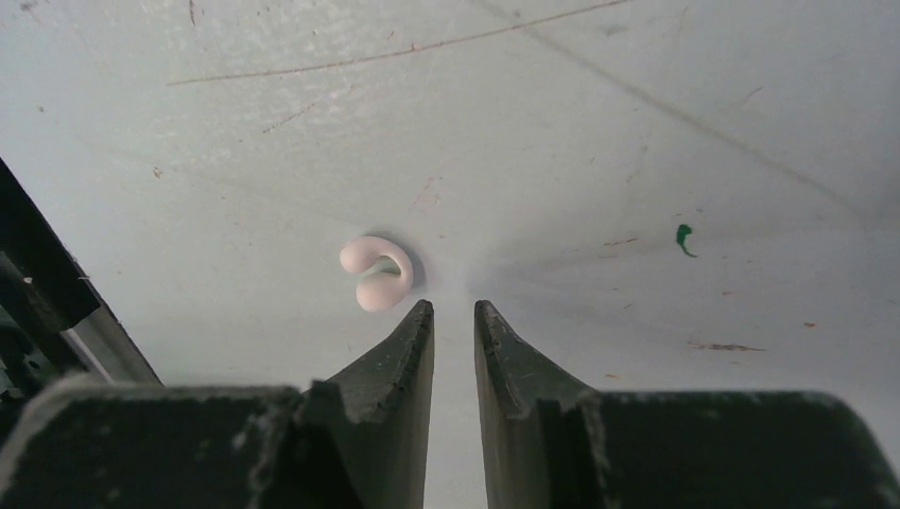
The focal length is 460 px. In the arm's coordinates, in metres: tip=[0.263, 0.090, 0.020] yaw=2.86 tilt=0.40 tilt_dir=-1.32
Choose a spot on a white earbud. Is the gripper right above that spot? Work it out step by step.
White earbud: pixel (382, 288)
Spot straight below the gripper: (462, 279)
Error right in the image ≈ -0.028 m
Error up in the image ≈ -0.002 m
Image right, in the arm's axes = (cos(yaw), sin(yaw)) = (cos(2.86), sin(2.86)) = (-0.961, 0.278)
Image up, in the arm's axes = (-sin(yaw), cos(yaw)) = (-0.278, -0.961)
Move = error right * image right + error up * image up = -0.028 * (-0.961, 0.278) + (-0.002) * (-0.278, -0.961) = (0.027, -0.006) m
Target = tip + move = (0.263, 0.090) + (0.027, -0.006) = (0.290, 0.084) m
Length of the move = sqrt(0.027^2 + (-0.006)^2) = 0.028 m
Lined up (within 0.02 m)? 0.028 >= 0.02, so no
